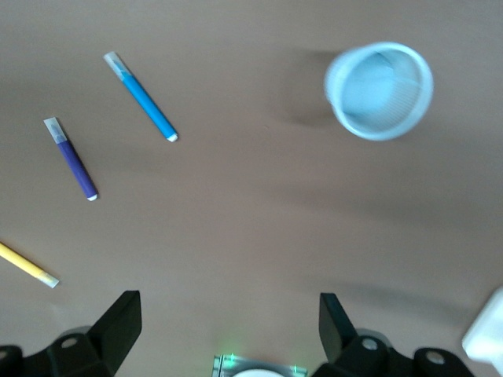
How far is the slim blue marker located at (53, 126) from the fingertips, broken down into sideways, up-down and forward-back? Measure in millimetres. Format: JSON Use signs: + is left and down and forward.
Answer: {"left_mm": 273, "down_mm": -119, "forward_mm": 285}
